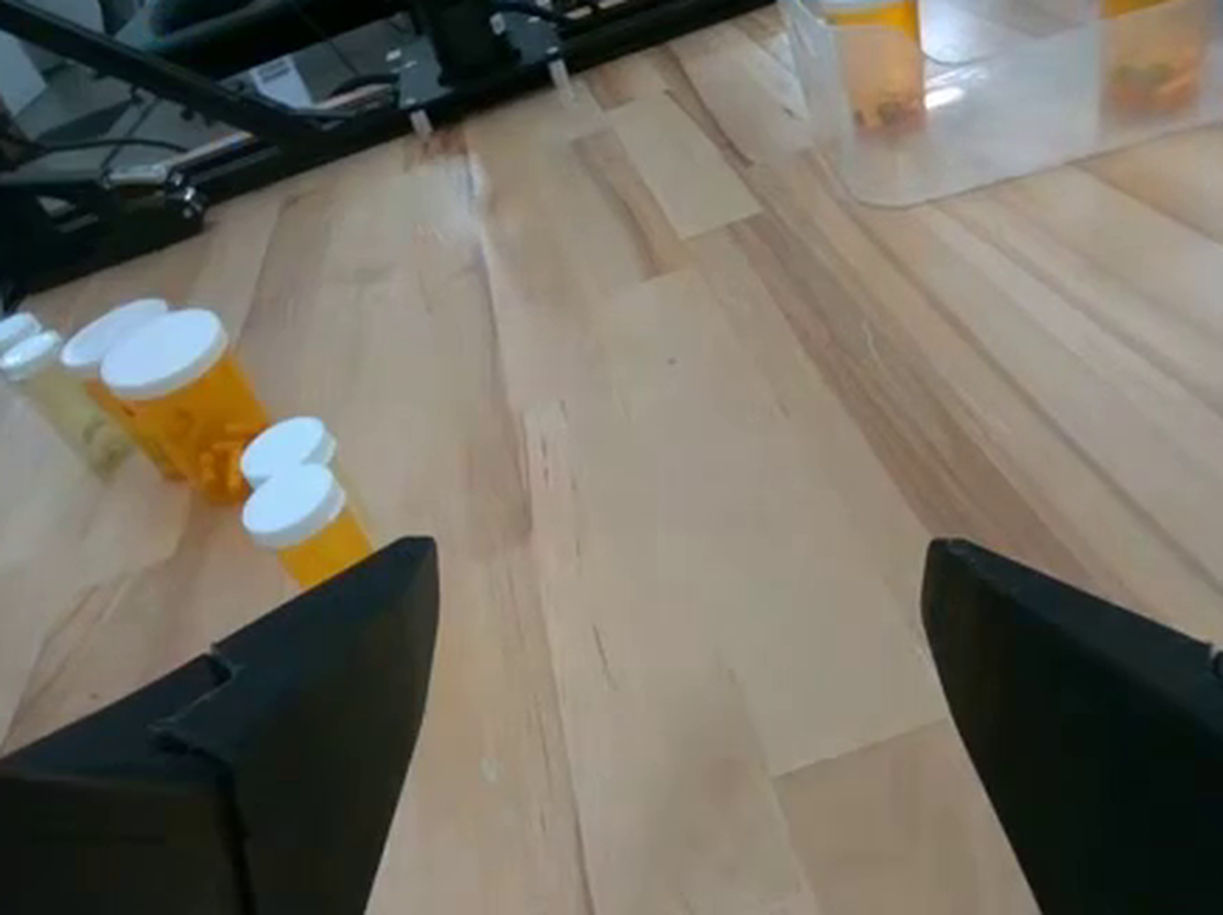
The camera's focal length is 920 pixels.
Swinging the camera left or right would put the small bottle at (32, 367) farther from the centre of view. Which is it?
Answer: right
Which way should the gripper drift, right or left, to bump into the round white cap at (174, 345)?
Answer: left
